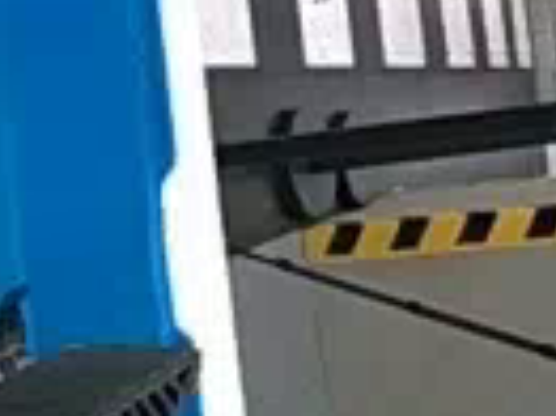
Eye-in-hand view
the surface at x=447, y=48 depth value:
4.2m.
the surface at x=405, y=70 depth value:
3.6m.
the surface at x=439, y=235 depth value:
2.5m.
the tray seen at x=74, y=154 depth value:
0.5m.
